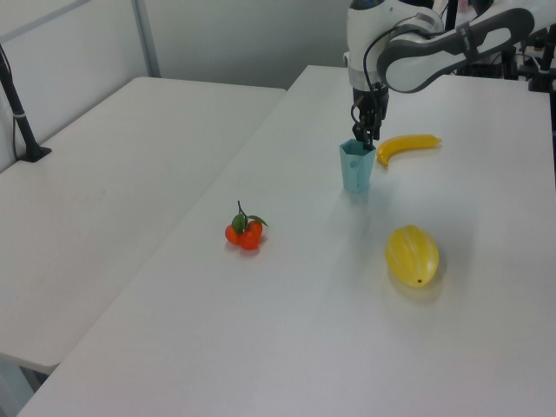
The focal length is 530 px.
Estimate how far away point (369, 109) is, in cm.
111.5
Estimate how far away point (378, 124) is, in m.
1.21
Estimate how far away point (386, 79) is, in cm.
94.2
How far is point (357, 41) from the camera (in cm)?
99.6
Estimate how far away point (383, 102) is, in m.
1.11
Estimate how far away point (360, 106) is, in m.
1.12
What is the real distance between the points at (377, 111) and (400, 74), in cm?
25.0
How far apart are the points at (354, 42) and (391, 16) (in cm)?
8.1
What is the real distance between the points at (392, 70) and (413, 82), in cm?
4.4
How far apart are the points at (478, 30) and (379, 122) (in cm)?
37.8
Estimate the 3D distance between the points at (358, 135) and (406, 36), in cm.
27.3
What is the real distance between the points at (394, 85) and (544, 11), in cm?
25.3
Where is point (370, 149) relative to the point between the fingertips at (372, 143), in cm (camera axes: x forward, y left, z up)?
-1.9, 0.7, -1.6
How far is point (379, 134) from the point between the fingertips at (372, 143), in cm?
2.7
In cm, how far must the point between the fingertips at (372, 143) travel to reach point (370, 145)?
3.1
